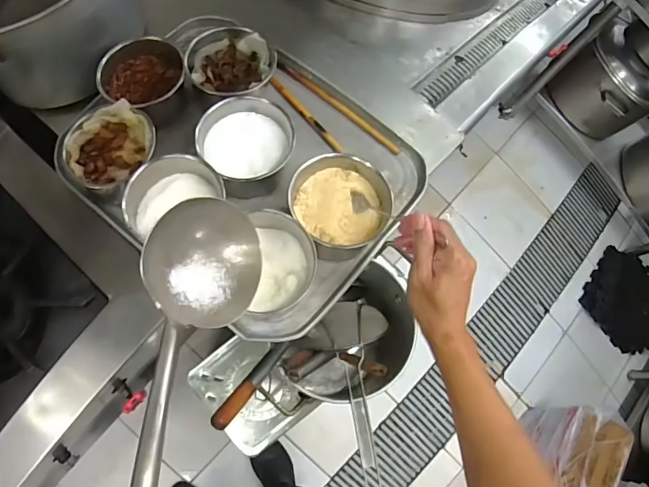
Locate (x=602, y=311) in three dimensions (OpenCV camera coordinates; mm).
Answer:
(993, 185, 1527)

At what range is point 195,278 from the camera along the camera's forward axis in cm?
49.3

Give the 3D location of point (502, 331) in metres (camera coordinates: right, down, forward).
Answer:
(0.588, 0.265, 1.509)

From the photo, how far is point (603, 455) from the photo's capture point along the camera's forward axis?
112.5cm

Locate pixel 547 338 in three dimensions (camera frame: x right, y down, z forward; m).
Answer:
(0.761, 0.284, 1.508)

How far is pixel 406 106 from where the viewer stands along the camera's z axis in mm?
734

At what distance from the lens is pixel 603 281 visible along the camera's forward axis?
1555mm

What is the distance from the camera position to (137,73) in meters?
0.639

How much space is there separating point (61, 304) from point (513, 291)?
1.358 metres

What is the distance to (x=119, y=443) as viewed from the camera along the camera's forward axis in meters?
1.217

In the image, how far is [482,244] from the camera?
1.589 meters

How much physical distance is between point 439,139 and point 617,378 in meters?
1.344

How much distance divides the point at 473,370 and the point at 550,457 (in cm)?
100.6

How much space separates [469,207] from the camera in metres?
1.603

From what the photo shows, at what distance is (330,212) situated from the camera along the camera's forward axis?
60.9 cm

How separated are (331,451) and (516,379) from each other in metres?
0.653
